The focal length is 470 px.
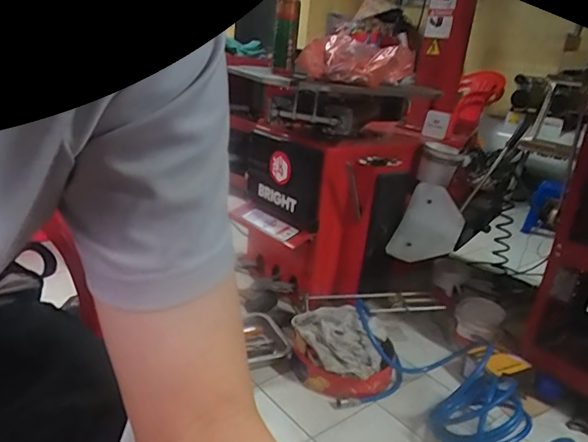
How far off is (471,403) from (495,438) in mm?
147

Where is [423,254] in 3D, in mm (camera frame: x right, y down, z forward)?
(342, 88, 1239)

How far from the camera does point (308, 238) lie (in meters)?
1.338

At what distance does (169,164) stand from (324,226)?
1117 millimetres

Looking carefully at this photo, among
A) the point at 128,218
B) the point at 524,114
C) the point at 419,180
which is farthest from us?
the point at 524,114

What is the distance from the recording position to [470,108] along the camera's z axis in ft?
7.573

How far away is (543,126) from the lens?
2.168m

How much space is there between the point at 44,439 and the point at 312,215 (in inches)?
39.83

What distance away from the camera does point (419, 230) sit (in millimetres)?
1269

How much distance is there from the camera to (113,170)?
225 millimetres

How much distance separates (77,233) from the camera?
0.827ft

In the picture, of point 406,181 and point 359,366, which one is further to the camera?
point 406,181

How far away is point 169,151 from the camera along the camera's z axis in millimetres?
229

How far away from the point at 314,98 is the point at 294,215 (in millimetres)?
338

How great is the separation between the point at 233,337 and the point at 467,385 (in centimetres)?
99.6

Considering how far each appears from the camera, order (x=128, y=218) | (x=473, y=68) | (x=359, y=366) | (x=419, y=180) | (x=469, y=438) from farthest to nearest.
1. (x=473, y=68)
2. (x=419, y=180)
3. (x=359, y=366)
4. (x=469, y=438)
5. (x=128, y=218)

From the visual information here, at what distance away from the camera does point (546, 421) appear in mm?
1060

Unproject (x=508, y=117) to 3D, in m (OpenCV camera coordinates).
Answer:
(1.094, -0.528, 2.399)

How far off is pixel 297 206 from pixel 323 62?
0.399m

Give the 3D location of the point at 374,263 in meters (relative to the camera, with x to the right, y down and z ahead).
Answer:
(0.225, 0.118, 1.313)

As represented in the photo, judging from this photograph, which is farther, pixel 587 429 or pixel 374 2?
pixel 374 2

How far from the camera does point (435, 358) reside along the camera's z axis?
1.240 m
